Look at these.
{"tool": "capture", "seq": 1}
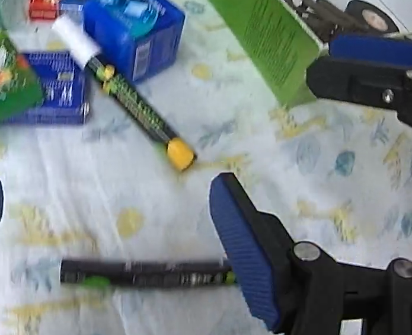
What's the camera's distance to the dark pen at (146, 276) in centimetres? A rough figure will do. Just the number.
18
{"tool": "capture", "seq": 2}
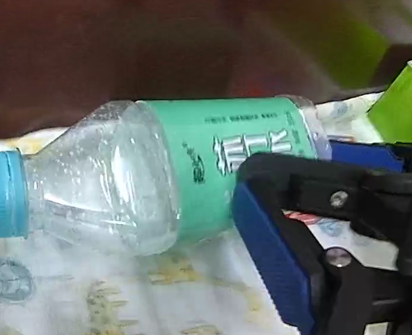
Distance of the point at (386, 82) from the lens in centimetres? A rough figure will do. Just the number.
32
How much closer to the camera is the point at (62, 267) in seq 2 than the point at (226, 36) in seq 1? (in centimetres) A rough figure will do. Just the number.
17
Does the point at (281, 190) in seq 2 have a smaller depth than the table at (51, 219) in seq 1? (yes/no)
Yes.
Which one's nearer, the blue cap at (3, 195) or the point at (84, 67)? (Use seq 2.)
blue cap at (3, 195)
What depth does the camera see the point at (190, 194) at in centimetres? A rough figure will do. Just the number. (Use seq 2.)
12
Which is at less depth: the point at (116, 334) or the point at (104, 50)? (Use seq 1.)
point at (116, 334)
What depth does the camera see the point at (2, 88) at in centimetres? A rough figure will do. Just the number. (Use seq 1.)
19
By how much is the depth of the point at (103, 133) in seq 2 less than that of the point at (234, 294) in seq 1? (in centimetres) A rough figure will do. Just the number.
9
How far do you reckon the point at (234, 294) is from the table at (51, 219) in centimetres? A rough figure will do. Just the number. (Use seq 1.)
12
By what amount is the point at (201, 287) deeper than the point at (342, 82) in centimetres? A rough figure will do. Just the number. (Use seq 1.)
6
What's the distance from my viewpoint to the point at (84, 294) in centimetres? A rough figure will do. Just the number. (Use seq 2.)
15
